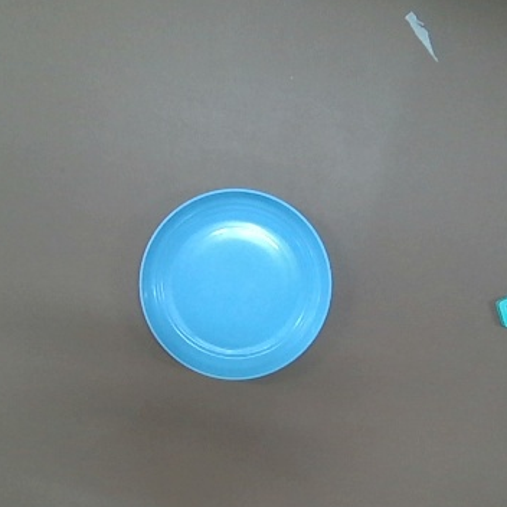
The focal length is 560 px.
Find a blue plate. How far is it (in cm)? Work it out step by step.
Pixel: (235, 265)
Opposite edges: (140, 284), (330, 284)
Size in the image = 330 − 140 = 190 px
True size ≈ 19.6 cm
Depth = focal length × true size ÷ size in the image = 560 × 19.6 ÷ 190 = 57.8 cm
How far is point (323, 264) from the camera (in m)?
0.573
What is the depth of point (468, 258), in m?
0.597
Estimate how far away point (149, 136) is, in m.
0.569
